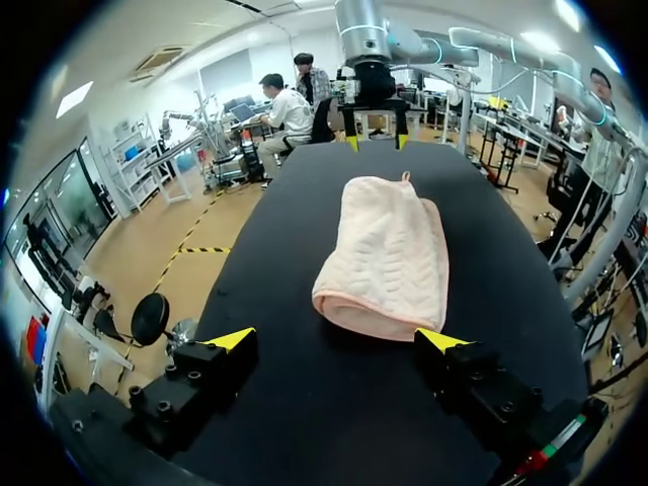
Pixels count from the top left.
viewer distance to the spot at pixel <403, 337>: 25.1 centimeters
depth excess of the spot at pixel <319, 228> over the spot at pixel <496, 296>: 16.5 centimeters
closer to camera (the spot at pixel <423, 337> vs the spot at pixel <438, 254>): the spot at pixel <423, 337>
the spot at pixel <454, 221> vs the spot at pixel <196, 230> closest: the spot at pixel <454, 221>
